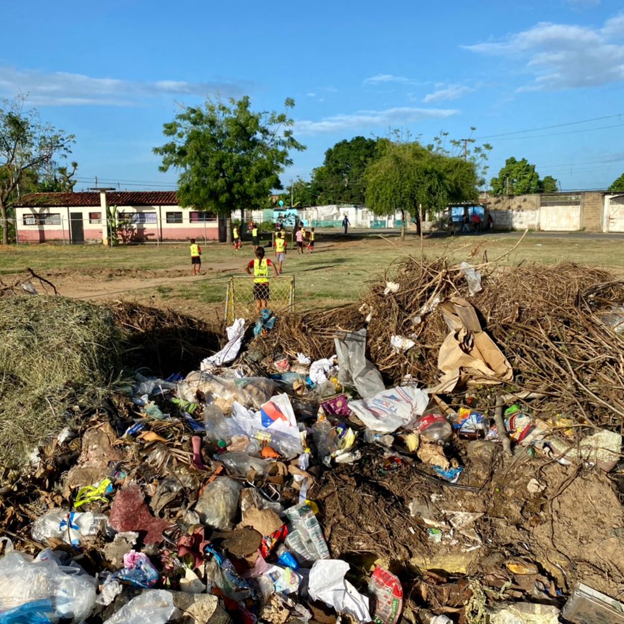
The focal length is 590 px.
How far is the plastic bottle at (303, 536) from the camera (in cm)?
335.2
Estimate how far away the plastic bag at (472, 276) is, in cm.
550.8
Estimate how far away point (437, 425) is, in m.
4.457
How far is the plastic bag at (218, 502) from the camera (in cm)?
343.9
